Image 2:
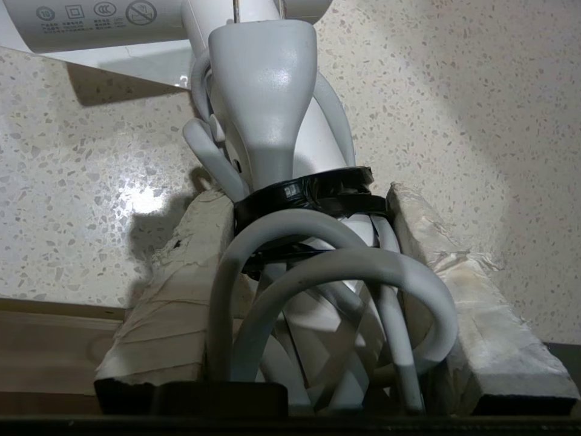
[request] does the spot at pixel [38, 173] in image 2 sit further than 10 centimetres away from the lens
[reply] Yep
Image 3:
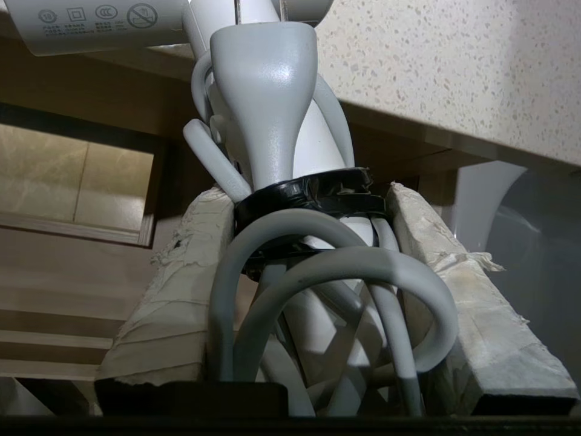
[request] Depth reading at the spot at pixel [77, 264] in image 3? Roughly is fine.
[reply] 73 centimetres
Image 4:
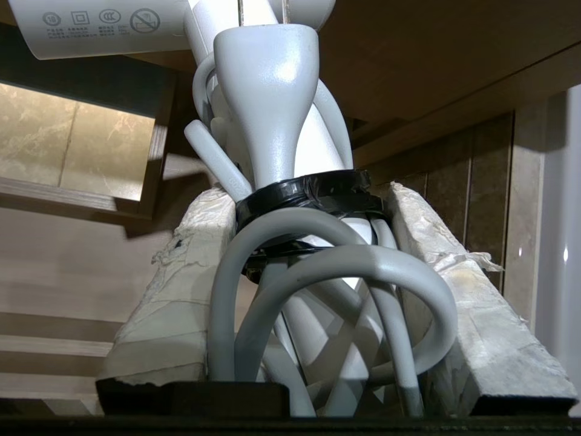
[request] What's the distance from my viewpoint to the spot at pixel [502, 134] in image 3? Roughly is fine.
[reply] 32 centimetres
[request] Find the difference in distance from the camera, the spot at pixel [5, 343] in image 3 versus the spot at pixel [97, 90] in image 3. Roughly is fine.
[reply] 18 centimetres
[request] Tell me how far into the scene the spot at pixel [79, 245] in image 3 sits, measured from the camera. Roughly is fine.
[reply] 73 centimetres
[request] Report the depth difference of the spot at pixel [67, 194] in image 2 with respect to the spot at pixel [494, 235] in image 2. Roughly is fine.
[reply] -8 centimetres
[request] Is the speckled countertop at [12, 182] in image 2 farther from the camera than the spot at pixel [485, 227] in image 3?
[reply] Nope
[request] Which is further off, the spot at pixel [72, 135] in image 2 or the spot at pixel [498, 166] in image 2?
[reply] The spot at pixel [498, 166] in image 2
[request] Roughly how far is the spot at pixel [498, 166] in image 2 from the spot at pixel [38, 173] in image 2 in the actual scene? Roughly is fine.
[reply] 30 centimetres
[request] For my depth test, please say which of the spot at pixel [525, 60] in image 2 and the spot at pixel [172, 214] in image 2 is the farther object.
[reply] The spot at pixel [525, 60] in image 2
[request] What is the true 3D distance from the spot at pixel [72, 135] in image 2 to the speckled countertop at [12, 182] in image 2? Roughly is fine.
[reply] 4 centimetres
